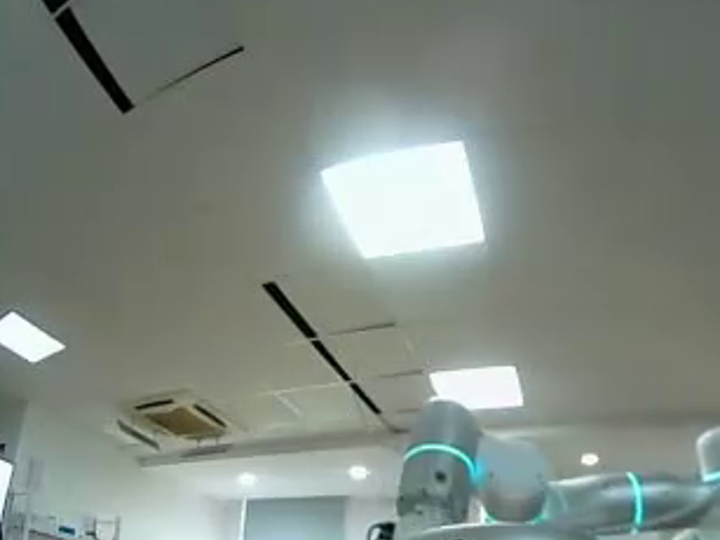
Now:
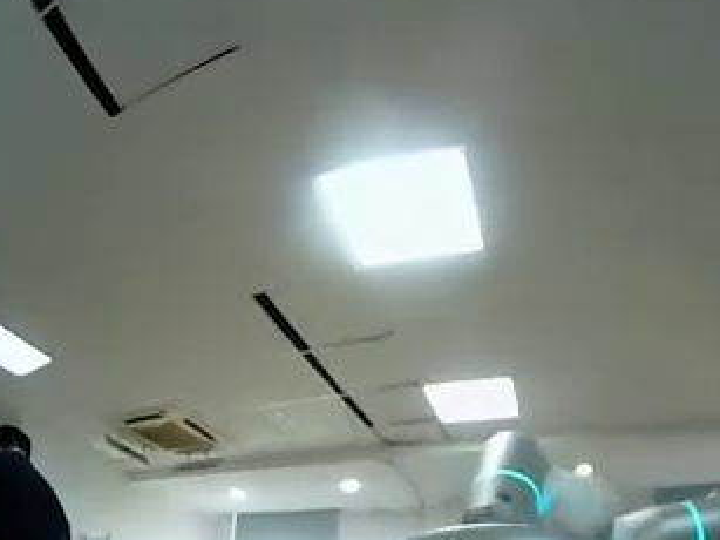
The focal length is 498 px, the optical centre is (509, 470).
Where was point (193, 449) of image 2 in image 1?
[203, 435]
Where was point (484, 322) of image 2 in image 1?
[488, 311]
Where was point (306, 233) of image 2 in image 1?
[310, 226]
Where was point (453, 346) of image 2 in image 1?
[458, 334]
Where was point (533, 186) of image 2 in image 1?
[533, 179]
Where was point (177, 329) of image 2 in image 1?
[188, 317]
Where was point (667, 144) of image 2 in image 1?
[663, 137]
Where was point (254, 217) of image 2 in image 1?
[263, 208]
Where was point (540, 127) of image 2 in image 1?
[539, 122]
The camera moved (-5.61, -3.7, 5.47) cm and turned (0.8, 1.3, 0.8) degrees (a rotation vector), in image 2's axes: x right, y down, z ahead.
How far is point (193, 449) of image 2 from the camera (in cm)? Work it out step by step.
Match in image 1: (203, 435)
Lens distortion: too large to triangulate
Estimated depth ≈ 398.8 cm
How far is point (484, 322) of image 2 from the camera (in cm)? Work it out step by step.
Match in image 1: (488, 311)
Lens distortion: small
Corrected for the turn = (488, 311) rotated by (-0.8, -1.3, -0.8) degrees = (475, 319)
Parallax in x = 475 − 484 = -9 px, too small to triangulate
Estimated depth ≈ 268.8 cm
